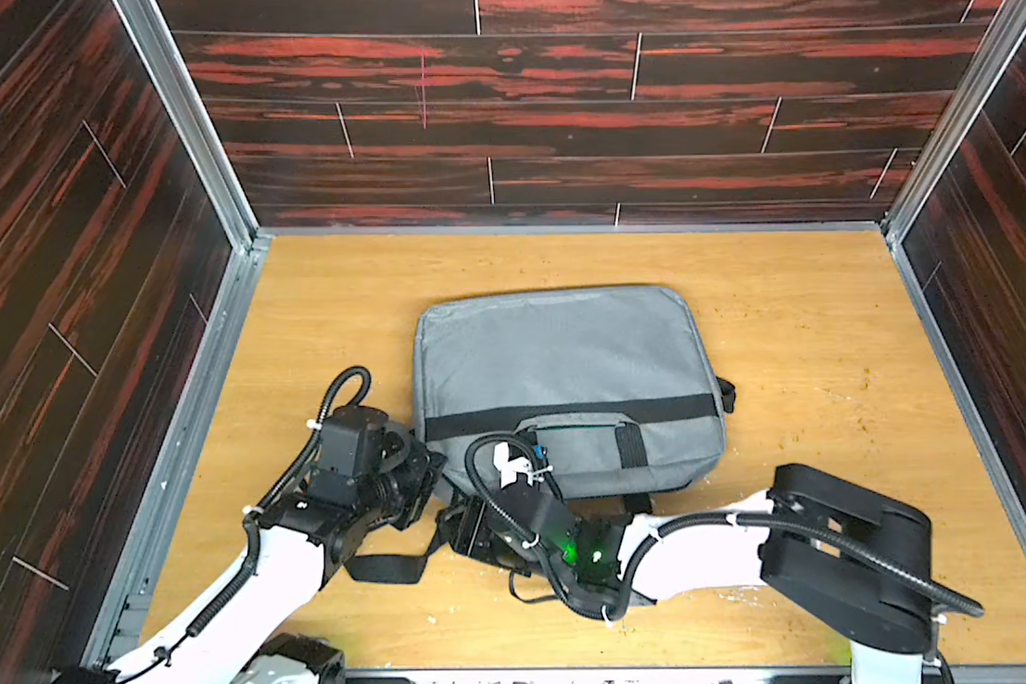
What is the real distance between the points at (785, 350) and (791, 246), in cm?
23.0
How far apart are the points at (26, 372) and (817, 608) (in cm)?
80.8
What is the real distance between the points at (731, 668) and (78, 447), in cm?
82.3
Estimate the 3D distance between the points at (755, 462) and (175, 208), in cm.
94.9
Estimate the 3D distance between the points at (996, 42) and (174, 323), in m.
1.276
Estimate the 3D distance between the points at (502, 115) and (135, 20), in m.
0.515
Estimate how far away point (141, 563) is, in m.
0.887
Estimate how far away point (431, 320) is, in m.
1.007
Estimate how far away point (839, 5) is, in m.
0.923
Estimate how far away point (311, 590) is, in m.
0.590
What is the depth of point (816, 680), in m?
0.767
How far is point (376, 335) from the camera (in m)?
1.080
